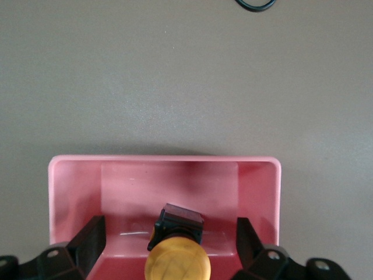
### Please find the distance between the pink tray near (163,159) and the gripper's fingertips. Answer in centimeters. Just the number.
4.8

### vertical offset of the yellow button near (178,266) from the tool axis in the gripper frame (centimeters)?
down: 0.9

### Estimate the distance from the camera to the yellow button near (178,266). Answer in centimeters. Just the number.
12.9

